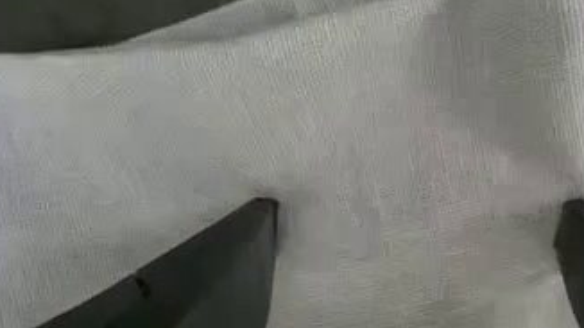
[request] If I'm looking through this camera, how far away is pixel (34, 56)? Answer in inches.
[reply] Close to 4.4 inches.
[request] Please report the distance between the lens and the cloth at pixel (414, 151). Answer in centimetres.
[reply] Roughly 10.4 centimetres.
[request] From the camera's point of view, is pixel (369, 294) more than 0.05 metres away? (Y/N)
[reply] Y
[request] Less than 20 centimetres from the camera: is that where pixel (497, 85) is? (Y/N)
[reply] Y
